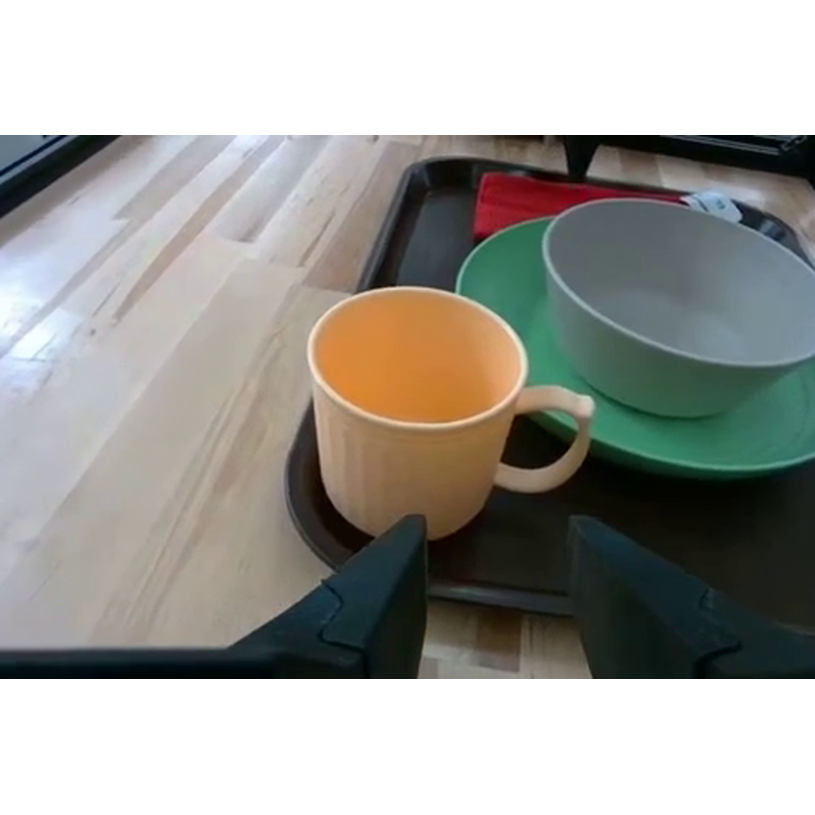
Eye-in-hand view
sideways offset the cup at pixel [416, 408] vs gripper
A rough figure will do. 3 centimeters left
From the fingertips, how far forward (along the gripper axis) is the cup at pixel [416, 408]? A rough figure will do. 18 centimeters
